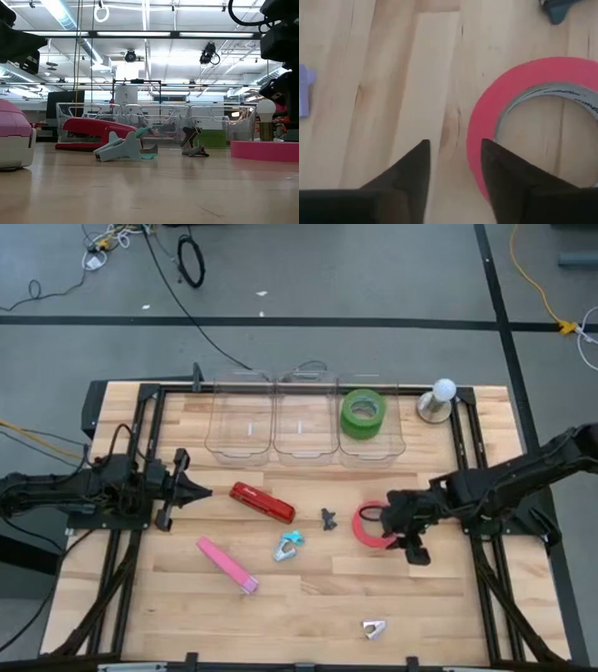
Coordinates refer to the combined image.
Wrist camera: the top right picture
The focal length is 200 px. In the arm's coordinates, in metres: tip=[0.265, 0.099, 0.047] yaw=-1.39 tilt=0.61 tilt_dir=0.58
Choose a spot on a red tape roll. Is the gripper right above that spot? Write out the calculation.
Red tape roll: pixel (558, 127)
Going straight down, the gripper lands at: (466, 149)
Gap right in the image ≈ 0.067 m
Gap up in the image ≈ 0.016 m
Image right, in the arm's axes = (cos(yaw), sin(yaw)) = (cos(-1.39), sin(-1.39)) = (0.180, -0.984)
Image up, in the arm's axes = (-sin(yaw), cos(yaw)) = (0.984, 0.180)
Move = gap right * image right + gap up * image up = 0.067 * (0.180, -0.984) + 0.016 * (0.984, 0.180) = (0.028, -0.063) m
Goal = tip + move = (0.265, 0.099) + (0.028, -0.063) = (0.293, 0.036) m
Distance to move = sqrt(0.028^2 + (-0.063)^2) = 0.069 m
Lined up (within 0.02 m)? 0.069 >= 0.02, so no
